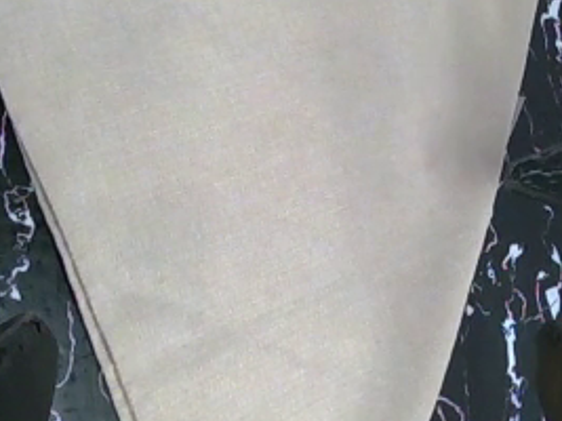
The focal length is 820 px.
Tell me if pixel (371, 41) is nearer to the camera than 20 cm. No
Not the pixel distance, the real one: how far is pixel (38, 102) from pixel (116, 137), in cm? 3.7 cm
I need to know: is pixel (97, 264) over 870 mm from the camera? No
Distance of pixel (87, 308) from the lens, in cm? 35.3 cm
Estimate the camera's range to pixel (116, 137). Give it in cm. 36.9 cm
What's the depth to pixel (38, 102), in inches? 13.8 in
